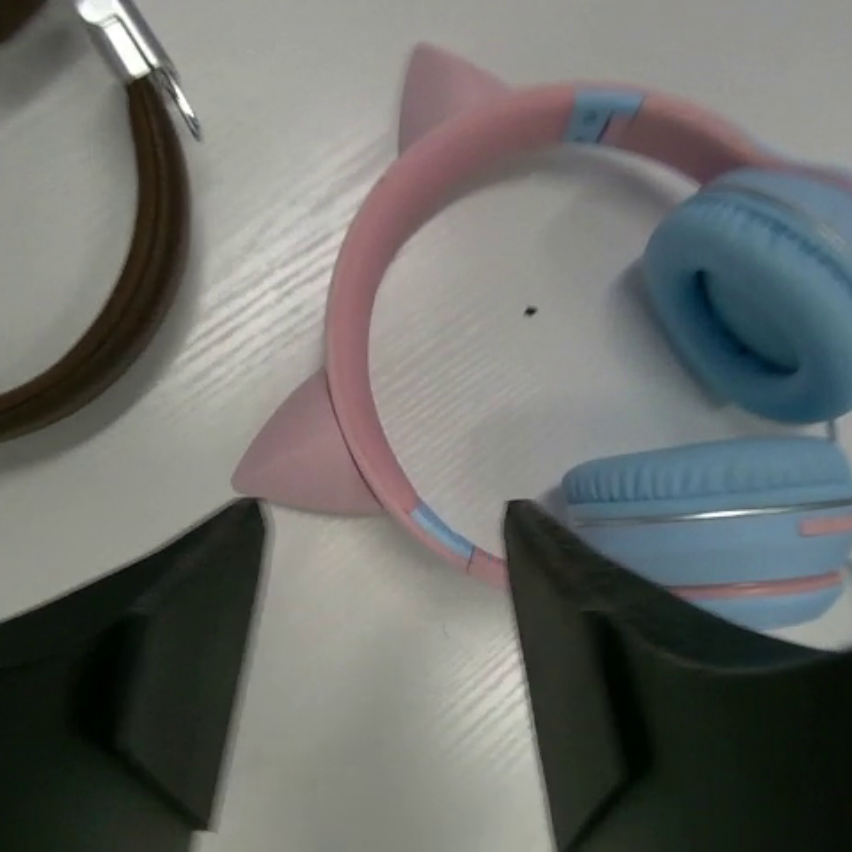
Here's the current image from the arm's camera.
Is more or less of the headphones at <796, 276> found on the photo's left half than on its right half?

less

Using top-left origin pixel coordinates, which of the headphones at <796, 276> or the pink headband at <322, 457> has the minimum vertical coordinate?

the headphones

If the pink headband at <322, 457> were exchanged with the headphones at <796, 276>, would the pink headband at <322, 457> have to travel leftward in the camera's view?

no

